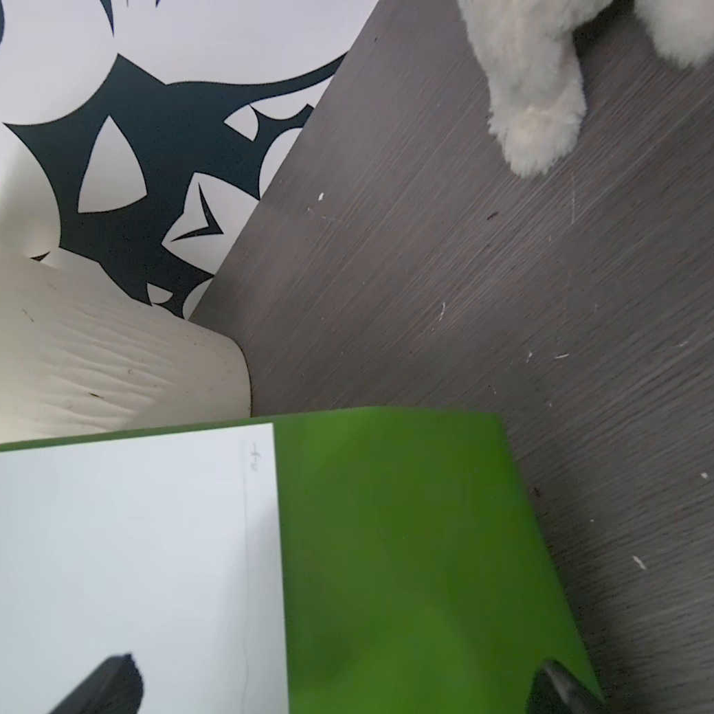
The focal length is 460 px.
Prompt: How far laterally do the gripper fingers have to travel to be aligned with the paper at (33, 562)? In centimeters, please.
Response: 10.0 cm left

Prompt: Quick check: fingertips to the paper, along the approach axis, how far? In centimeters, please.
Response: 4.9 cm

